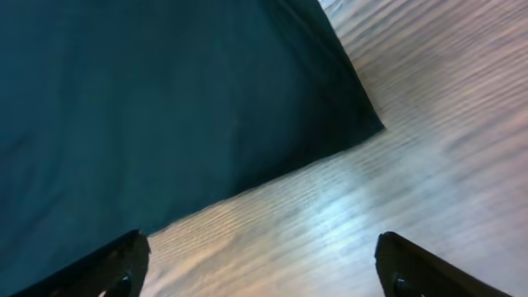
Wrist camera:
[request] What is the current distance between the fingertips and the dark cloth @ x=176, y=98 (cm)? Roughly is fine. Answer in a sentence.
[reply] Right now, the dark cloth is 11 cm from the gripper tips.
